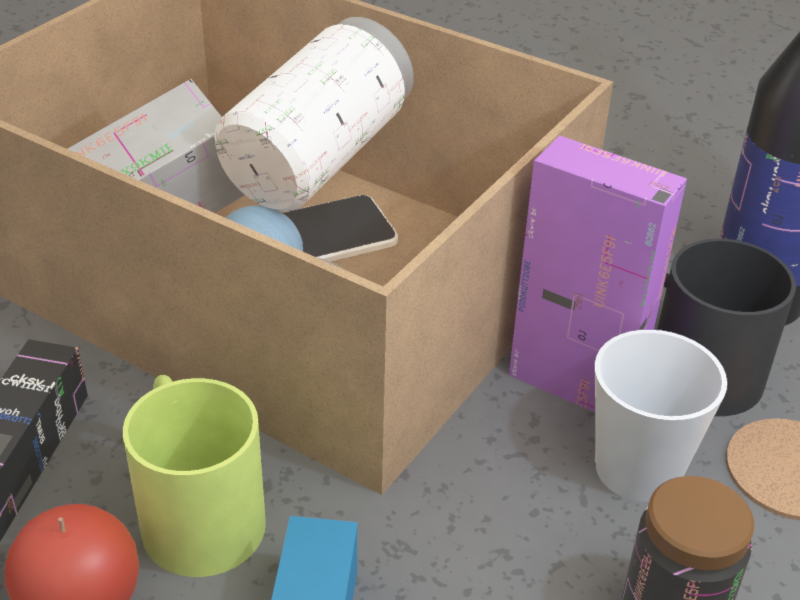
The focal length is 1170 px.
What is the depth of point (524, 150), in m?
0.93
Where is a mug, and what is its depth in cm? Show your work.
Pixel: (205, 501)
Endpoints: (187, 379), (201, 576)
Apparent span = √((201 − 187)² + (576 − 379)²) = 197 px
True span ≈ 12.1 cm
Distance from the camera = focal length × true span / apparent span = 1170 × 12.1 / 197 = 71.9 cm
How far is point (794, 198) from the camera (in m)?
0.83
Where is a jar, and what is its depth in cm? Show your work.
Pixel: (690, 543)
Endpoints: (637, 532), (748, 559)
Apparent span = √((748 − 637)² + (559 − 532)²) = 114 px
True span ≈ 6.1 cm
Distance from the camera = focal length × true span / apparent span = 1170 × 6.1 / 114 = 62.6 cm
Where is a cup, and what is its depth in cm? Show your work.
Pixel: (656, 388)
Endpoints: (595, 416), (713, 416)
Apparent span = 713 − 595 = 118 px
True span ≈ 7.4 cm
Distance from the camera = focal length × true span / apparent span = 1170 × 7.4 / 118 = 73.4 cm
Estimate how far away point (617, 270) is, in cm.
75.1
